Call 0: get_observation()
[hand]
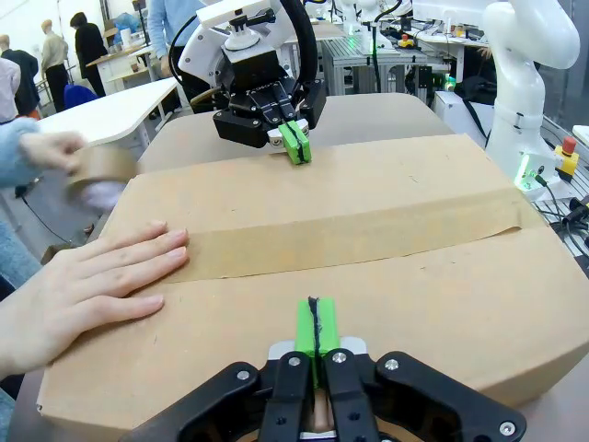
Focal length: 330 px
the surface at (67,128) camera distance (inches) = 38.0
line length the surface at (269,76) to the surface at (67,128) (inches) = 40.1
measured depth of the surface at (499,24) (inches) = 18.5
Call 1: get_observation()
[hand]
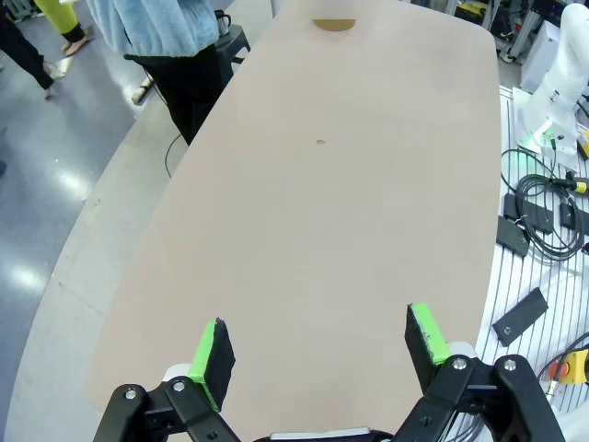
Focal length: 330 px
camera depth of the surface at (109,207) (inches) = 62.6
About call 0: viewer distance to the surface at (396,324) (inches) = 6.4
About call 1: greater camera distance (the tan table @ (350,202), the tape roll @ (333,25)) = tape roll
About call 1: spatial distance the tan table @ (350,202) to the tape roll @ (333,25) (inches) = 19.4
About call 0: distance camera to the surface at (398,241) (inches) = 8.3
